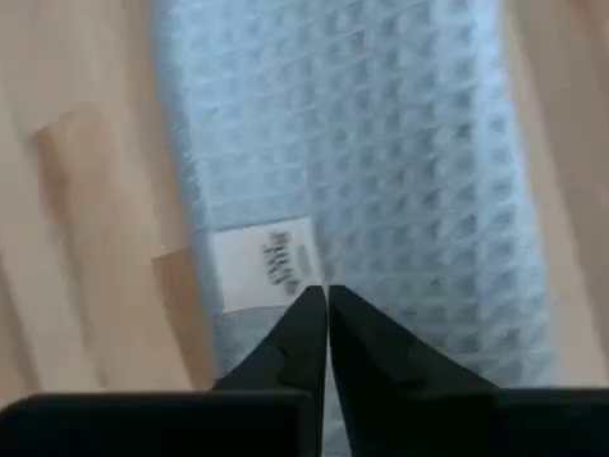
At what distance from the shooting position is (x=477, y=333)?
0.369ft

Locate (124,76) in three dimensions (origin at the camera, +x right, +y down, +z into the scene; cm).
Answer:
(-6.4, -5.4, 14.4)

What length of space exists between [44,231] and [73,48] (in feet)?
0.248

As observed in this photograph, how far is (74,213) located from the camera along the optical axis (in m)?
0.162

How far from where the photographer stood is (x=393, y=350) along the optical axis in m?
0.070

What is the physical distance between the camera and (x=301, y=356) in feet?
0.221

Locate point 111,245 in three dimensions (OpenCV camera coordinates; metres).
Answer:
(-0.075, 0.006, 0.158)

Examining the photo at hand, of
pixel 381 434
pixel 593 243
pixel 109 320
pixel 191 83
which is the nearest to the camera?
pixel 381 434

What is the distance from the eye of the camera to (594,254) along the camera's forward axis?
0.335 feet

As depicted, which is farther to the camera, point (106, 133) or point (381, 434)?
point (106, 133)

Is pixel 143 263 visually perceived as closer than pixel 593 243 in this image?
No

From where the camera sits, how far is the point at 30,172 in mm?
168

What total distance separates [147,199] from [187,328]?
1.94 inches

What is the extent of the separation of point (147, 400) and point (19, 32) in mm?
183

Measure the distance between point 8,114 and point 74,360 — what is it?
0.355ft

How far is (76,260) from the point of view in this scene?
0.547 feet

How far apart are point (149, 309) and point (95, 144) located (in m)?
0.066

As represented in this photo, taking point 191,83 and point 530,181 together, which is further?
point 191,83

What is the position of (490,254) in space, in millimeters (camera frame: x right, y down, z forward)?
(48, 7, 109)

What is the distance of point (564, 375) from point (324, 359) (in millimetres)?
76

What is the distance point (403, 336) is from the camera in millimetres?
76

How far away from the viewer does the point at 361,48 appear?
11.3 centimetres

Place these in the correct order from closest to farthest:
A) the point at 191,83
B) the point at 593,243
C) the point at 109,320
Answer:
the point at 593,243 → the point at 191,83 → the point at 109,320
